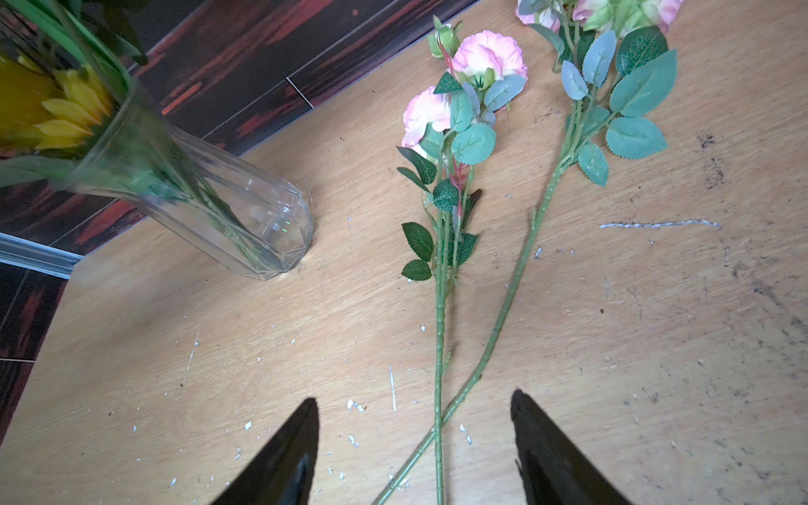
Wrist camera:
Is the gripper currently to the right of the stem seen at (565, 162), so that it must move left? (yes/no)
no
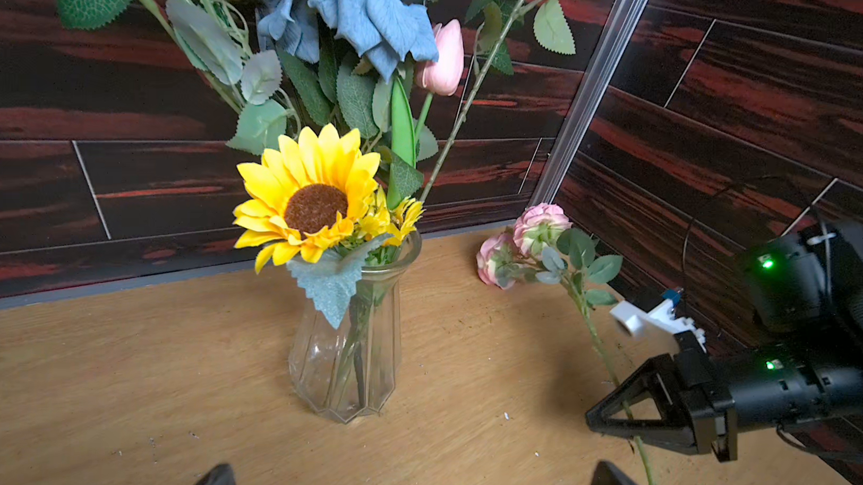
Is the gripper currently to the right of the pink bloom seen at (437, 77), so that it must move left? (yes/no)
no
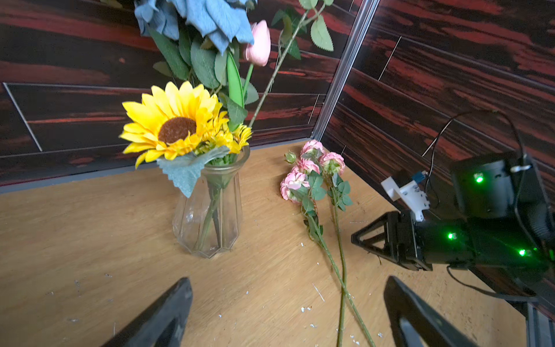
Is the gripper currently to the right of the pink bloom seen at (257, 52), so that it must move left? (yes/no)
yes
